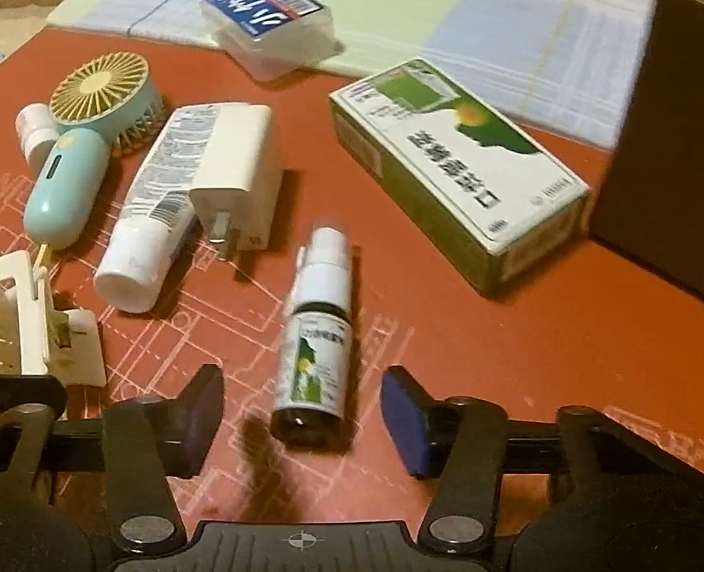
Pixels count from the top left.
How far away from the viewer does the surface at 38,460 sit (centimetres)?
about 6.8 centimetres
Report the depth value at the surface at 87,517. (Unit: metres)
about 0.165 metres
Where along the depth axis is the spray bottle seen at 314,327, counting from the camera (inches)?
about 7.1 inches
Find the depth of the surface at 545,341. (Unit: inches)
about 7.6 inches
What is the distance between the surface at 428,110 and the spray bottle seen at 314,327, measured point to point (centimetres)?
about 11.1 centimetres
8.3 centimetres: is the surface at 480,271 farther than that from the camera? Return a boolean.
true
